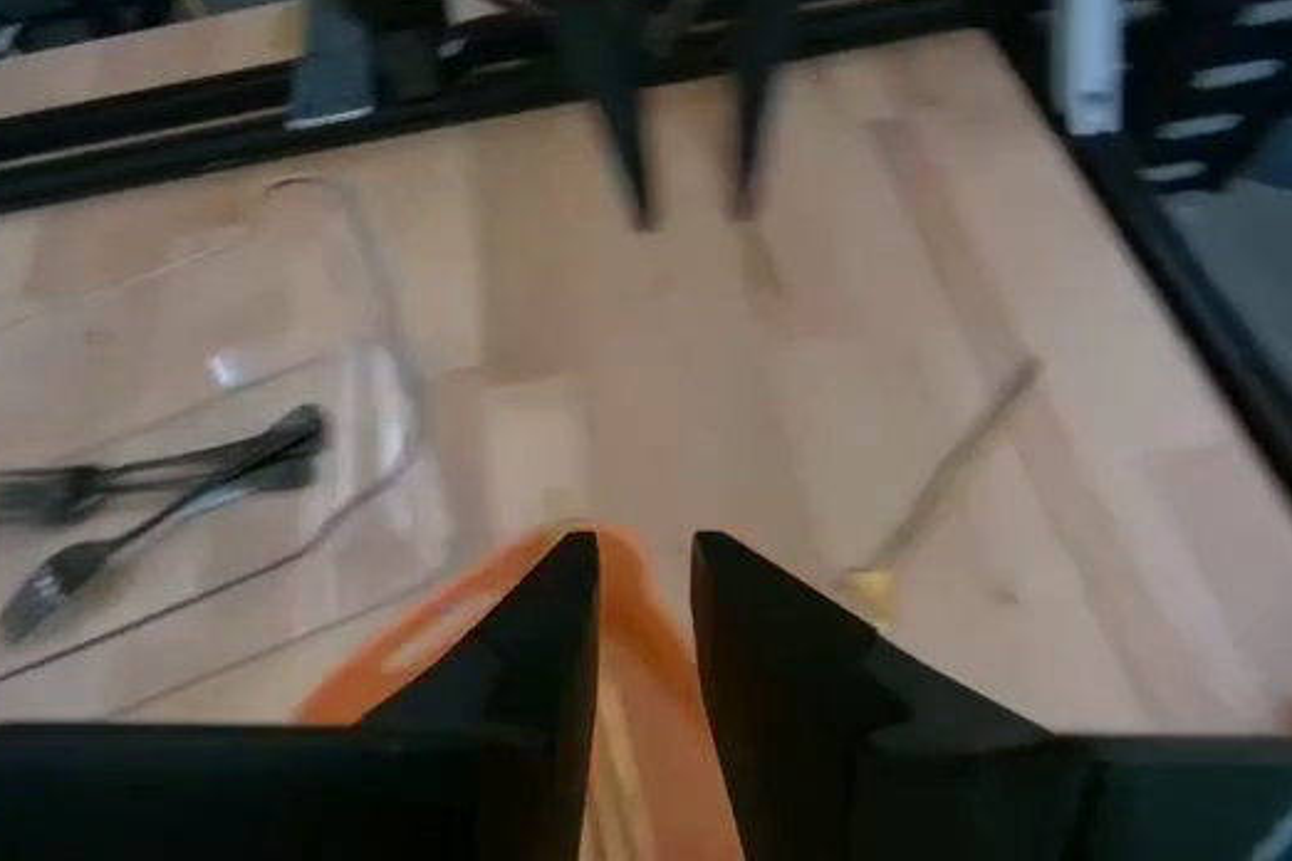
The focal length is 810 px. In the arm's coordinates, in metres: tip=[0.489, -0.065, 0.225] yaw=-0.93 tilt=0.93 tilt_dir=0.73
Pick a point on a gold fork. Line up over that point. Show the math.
Gold fork: at (944, 476)
Spot straight below the gripper: (674, 803)
Offset right in the picture ≈ 0.127 m
Offset up in the picture ≈ 0.127 m
Picture right, in the arm's axes = (cos(yaw), sin(yaw)) = (cos(-0.93), sin(-0.93)) = (0.598, -0.802)
Picture up, in the arm's axes = (-sin(yaw), cos(yaw)) = (0.802, 0.598)
Move = offset right * picture right + offset up * picture up = 0.127 * (0.598, -0.802) + 0.127 * (0.802, 0.598) = (0.178, -0.026) m
New position = tip + move = (0.489, -0.065) + (0.178, -0.026) = (0.667, -0.091) m
Distance to move = sqrt(0.178^2 + (-0.026)^2) = 0.180 m
Lined up already (within 0.02 m)? 0.180 >= 0.02, so no
